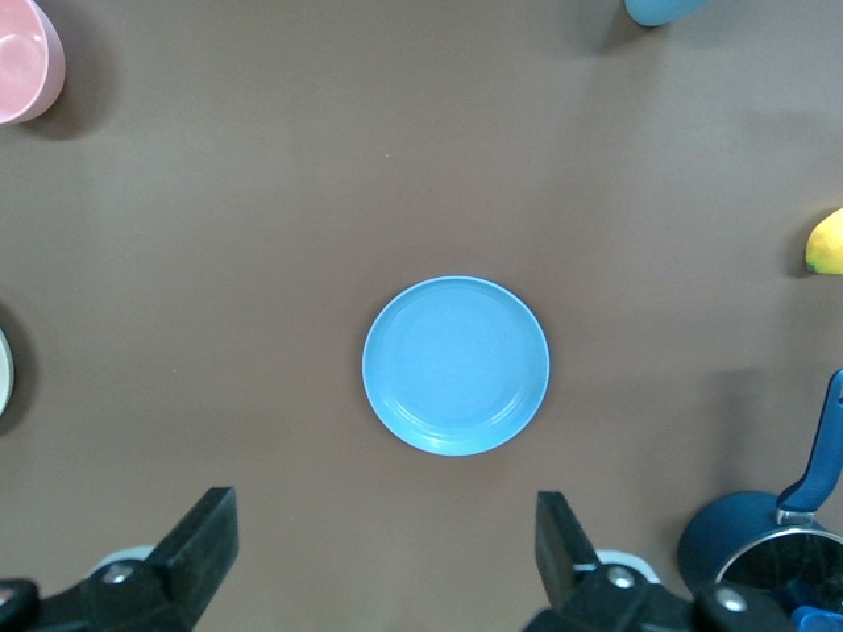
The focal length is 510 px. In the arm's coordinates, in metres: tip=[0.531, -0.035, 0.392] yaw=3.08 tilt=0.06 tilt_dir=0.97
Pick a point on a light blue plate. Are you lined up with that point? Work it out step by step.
Light blue plate: pixel (457, 365)
Going straight down, the gripper lands at: (423, 311)
Offset right in the image ≈ 0.037 m
Offset up in the image ≈ -0.061 m
Image right, in the arm's axes = (cos(yaw), sin(yaw)) = (cos(3.08), sin(3.08)) = (-0.998, 0.062)
Image up, in the arm's axes = (-sin(yaw), cos(yaw)) = (-0.062, -0.998)
Move = offset right * image right + offset up * image up = 0.037 * (-0.998, 0.062) + (-0.061) * (-0.062, -0.998) = (-0.033, 0.063) m
Goal = tip + move = (0.531, -0.035) + (-0.033, 0.063) = (0.498, 0.028) m
Distance to move = sqrt((-0.033)^2 + 0.063^2) = 0.071 m
Lined up (within 0.02 m)? 0.071 >= 0.02, so no
